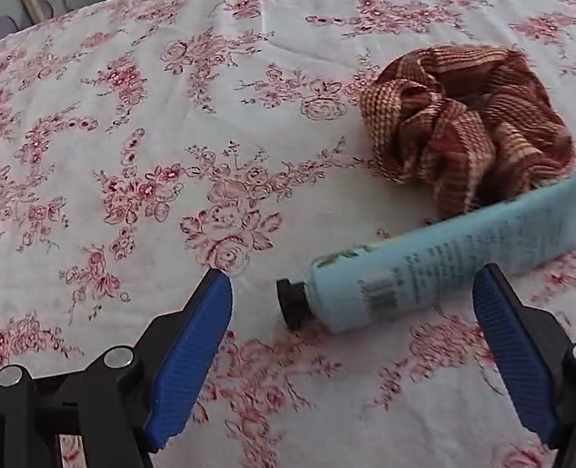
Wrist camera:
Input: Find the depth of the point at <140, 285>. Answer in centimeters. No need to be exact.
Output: 15
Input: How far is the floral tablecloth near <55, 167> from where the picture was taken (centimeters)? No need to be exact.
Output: 19
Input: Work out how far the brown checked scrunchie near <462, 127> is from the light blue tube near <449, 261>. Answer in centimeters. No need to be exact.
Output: 5
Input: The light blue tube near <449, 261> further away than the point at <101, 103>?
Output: nope
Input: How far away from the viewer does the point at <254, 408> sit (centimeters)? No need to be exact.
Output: 13
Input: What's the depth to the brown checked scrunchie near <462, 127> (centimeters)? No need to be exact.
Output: 13
